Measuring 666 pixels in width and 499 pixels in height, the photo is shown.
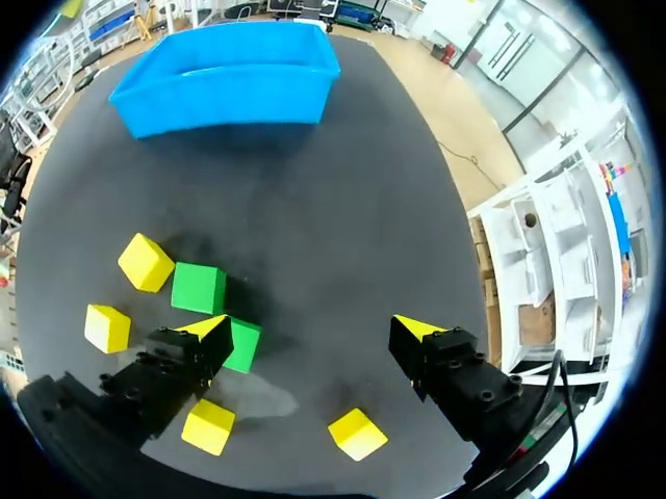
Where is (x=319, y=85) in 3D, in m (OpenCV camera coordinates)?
(0.001, -0.142, 0.162)

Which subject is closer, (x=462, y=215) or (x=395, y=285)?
(x=395, y=285)

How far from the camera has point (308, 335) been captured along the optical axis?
5.93 inches

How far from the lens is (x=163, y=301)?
136 millimetres

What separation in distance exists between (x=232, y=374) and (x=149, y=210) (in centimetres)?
15.6

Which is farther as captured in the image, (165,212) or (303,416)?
(165,212)

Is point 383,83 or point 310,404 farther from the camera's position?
point 383,83

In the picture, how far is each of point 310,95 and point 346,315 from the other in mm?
197

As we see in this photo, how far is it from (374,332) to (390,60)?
2673mm

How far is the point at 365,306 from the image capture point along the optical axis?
6.47 inches

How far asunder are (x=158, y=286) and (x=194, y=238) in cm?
4.9

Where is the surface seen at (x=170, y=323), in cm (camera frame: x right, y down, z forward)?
(-11.4, 6.3, 13.2)

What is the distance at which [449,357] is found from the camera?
0.064m

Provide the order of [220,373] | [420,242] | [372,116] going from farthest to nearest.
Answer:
1. [372,116]
2. [420,242]
3. [220,373]

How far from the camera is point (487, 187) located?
1.324m

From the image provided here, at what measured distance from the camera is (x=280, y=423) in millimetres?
125

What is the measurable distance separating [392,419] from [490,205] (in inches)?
53.48

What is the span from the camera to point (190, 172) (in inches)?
6.74

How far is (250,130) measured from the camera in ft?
0.642

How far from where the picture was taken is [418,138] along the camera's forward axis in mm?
236

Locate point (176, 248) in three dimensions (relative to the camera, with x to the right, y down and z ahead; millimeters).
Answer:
(-115, 5, 150)

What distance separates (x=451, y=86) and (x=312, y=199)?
2.969 metres

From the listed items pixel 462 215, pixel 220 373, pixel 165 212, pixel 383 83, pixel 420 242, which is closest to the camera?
pixel 220 373
